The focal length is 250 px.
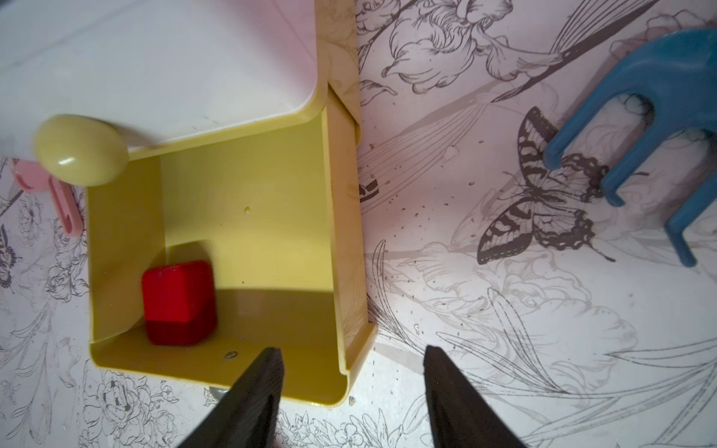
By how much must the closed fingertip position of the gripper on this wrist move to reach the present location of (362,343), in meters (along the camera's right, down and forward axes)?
(0.006, 0.017, 0.051)

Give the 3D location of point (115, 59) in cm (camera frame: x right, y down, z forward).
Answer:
(-7.1, -4.5, 7.6)

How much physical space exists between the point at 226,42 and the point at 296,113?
4.2cm

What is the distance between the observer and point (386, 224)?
0.18m

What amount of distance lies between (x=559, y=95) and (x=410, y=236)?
0.379ft

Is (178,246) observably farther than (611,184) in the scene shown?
Yes

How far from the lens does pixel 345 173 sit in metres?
0.15

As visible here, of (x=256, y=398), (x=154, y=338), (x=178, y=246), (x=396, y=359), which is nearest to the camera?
(x=256, y=398)

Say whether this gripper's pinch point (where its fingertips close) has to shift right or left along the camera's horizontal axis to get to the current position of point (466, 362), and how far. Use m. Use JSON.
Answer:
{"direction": "right", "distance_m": 0.071}

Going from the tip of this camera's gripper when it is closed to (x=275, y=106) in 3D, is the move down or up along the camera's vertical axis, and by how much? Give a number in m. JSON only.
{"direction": "up", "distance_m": 0.096}

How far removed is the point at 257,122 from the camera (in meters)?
0.12

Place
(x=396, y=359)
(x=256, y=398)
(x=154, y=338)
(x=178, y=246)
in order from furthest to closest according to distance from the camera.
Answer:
(x=178, y=246) → (x=154, y=338) → (x=396, y=359) → (x=256, y=398)

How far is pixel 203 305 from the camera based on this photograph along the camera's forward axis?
0.20 metres

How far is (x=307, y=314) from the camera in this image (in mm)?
190

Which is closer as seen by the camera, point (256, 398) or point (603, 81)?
point (256, 398)

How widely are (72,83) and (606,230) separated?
0.804 feet

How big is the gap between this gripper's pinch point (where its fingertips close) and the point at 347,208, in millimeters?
78

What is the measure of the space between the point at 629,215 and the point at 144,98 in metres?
0.24

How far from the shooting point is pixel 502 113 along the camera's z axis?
0.15m

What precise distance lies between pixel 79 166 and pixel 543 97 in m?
0.24

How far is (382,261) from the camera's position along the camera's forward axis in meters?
0.18

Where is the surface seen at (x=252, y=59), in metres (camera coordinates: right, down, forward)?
(-0.033, -0.050, 0.084)

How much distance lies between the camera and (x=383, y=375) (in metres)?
0.17

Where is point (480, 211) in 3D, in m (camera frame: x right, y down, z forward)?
(0.081, -0.005, 0.158)

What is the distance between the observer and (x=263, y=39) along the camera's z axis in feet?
0.26

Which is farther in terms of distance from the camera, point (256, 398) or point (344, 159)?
point (344, 159)

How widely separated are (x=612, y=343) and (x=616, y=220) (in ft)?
0.20
